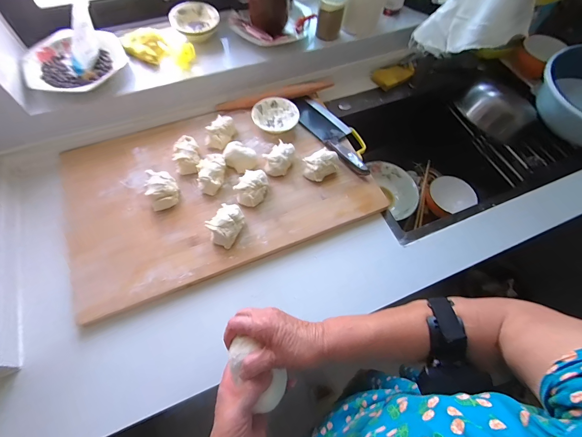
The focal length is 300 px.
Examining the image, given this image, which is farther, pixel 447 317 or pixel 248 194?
pixel 248 194

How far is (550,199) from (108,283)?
47.53 inches

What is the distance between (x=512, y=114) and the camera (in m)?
0.75

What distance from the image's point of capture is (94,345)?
1.749 feet

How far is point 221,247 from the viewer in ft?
1.93

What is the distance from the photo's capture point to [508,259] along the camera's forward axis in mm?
1250

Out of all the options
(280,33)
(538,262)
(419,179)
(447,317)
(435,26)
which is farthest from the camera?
(538,262)

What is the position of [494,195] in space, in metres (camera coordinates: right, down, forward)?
(0.624, -0.069, 0.913)

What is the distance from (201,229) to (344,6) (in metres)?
0.63

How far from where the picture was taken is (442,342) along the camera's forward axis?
313 millimetres

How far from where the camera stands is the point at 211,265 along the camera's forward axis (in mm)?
573

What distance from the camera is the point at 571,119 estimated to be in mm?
724

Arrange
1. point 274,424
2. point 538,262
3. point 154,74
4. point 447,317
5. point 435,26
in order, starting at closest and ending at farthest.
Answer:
1. point 447,317
2. point 435,26
3. point 154,74
4. point 538,262
5. point 274,424

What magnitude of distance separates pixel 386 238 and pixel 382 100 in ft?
1.48

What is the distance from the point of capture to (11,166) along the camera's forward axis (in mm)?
662

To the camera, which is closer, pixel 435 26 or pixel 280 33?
pixel 435 26

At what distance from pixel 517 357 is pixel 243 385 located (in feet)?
0.94

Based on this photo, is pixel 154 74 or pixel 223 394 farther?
pixel 154 74

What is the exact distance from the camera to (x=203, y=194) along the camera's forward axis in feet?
2.08

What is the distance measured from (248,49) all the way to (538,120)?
2.692 feet

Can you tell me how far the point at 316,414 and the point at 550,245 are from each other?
110.6 centimetres

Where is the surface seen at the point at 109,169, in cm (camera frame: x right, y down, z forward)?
(-41.2, -11.2, 67.6)

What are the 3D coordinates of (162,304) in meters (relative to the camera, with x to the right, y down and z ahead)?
(-0.247, 0.165, 0.575)
